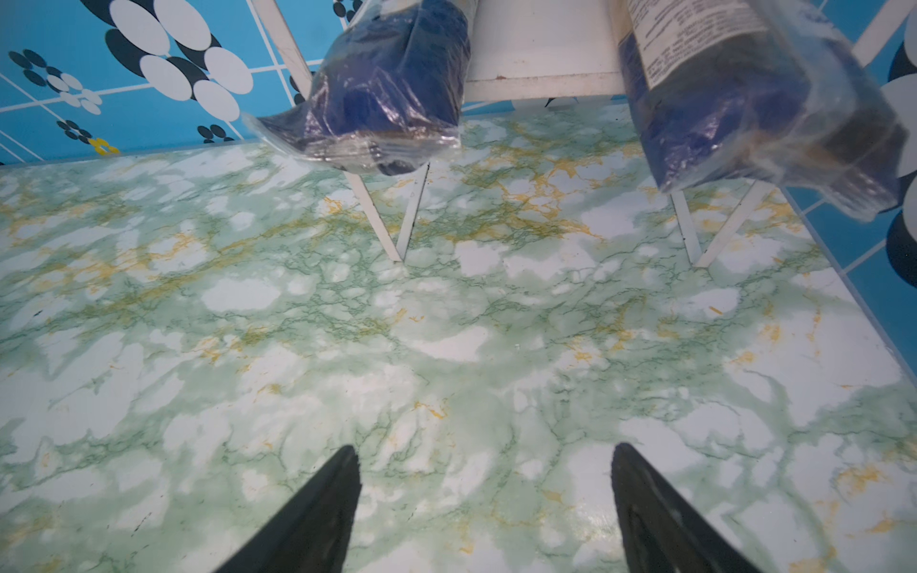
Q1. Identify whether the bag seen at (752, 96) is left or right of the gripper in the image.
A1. Easy: right.

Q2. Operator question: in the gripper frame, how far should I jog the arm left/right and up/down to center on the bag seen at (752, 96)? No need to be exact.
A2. Shift 8cm to the right and 9cm up.

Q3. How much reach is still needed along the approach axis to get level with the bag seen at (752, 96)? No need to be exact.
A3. Roughly 5cm ahead of the tips.

